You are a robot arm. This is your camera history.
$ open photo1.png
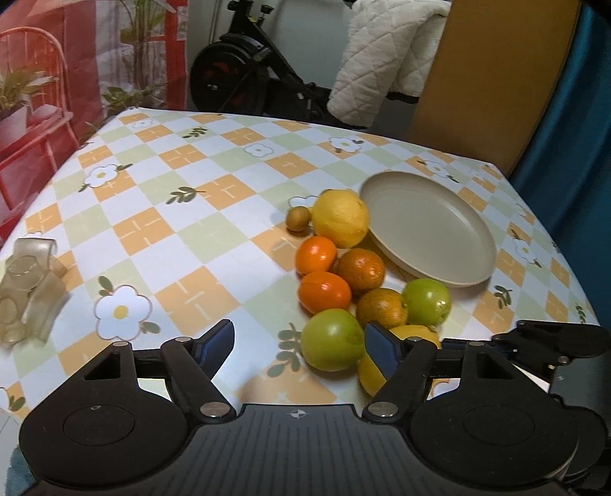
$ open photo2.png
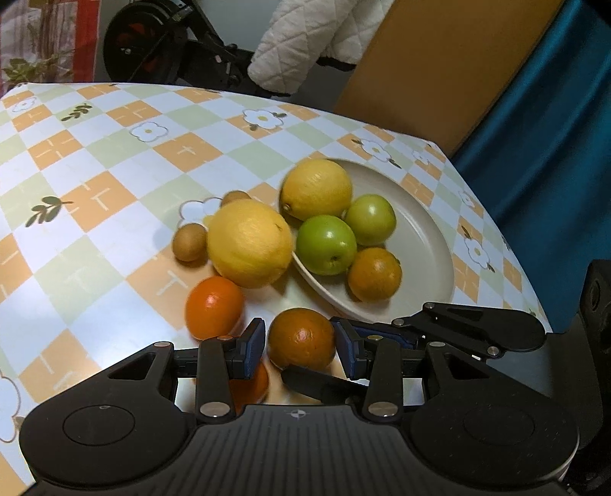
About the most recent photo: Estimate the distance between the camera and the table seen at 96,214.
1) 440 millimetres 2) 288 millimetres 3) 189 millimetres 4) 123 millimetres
3
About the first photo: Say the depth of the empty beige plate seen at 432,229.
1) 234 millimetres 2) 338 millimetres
2
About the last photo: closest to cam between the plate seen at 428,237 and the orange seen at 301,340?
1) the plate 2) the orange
2
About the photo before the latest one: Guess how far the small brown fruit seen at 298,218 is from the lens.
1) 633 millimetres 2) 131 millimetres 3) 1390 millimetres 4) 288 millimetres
4
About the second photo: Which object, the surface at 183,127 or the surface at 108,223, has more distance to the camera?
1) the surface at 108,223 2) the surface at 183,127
2
